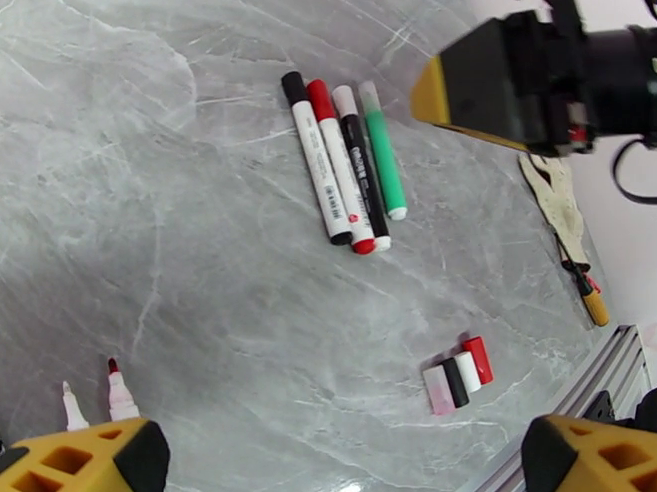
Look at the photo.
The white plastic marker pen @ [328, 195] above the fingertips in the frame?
yep

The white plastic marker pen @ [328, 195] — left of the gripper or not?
yep

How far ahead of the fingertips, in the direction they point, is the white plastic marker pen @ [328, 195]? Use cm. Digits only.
21.4

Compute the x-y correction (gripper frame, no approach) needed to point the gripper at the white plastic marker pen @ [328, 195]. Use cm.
1.5 left and 2.1 down

